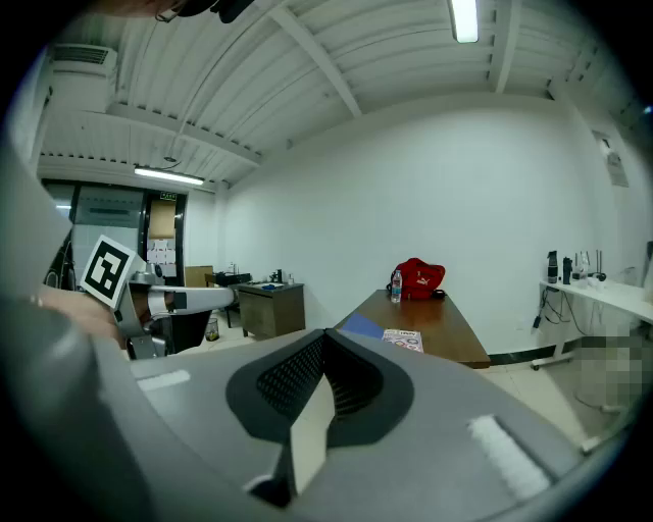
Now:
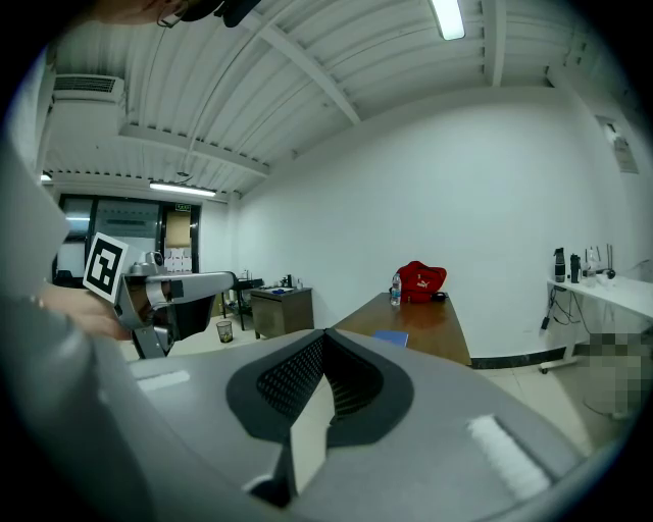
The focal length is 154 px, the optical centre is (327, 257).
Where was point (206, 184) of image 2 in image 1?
[194, 171]
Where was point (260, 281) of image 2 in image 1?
[248, 276]
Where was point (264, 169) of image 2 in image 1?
[256, 158]
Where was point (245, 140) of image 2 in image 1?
[238, 126]
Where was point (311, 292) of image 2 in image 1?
[303, 288]
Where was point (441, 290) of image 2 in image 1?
[439, 287]
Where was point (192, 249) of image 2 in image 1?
[176, 241]
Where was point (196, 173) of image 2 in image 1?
[184, 159]
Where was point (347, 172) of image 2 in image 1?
[345, 165]
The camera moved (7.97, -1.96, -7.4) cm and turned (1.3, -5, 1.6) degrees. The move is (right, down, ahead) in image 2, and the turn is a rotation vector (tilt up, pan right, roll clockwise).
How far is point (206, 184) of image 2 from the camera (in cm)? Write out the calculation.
Same point in image 1: (194, 171)
Lens distortion: too large to triangulate
Estimated depth ≈ 277.3 cm
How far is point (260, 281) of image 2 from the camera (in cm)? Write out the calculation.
Same point in image 1: (248, 276)
Lens distortion: small
Without the rotation = (248, 276) rotated by (-1.3, 5, -1.6) degrees = (265, 281)
Shift in x = 265 - 260 = 5 px, too small to triangulate
Estimated depth ≈ 262.5 cm
